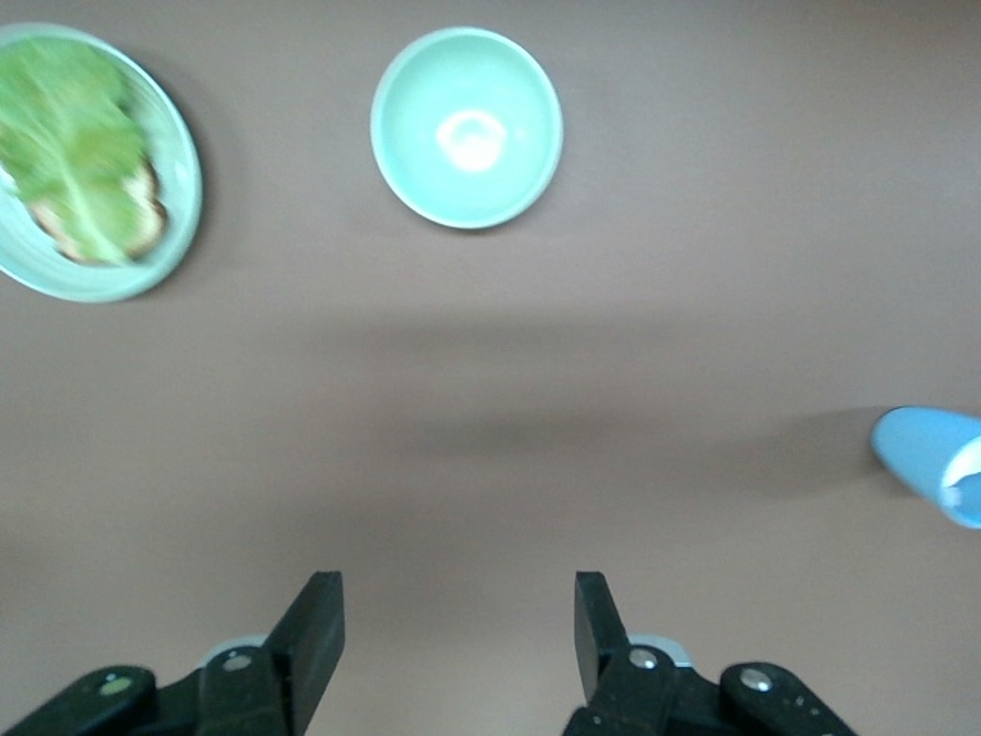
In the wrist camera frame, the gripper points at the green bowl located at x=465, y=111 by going up.
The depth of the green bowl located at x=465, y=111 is 456 millimeters.
